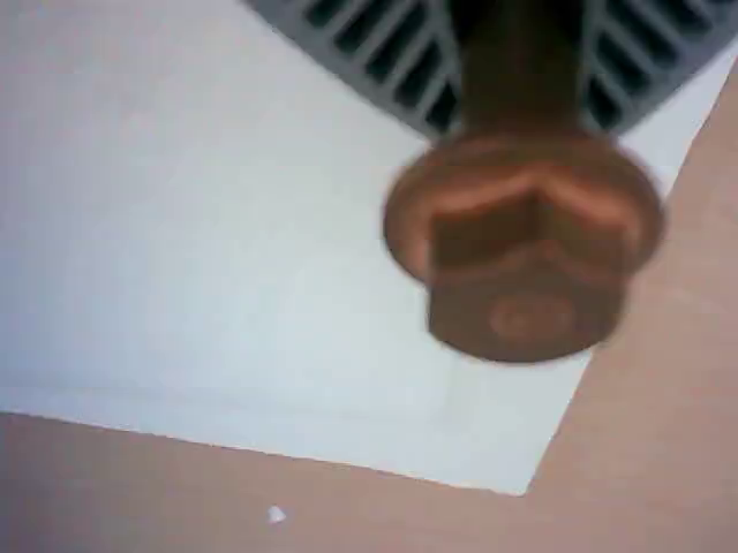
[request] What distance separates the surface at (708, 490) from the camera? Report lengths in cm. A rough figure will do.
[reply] 28 centimeters
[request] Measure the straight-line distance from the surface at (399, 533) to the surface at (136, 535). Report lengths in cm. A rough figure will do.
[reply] 15 centimeters
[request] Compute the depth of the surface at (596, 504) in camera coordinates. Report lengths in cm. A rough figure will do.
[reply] 28 centimeters
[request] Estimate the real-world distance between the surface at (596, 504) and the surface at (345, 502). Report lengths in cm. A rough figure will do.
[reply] 14 centimeters
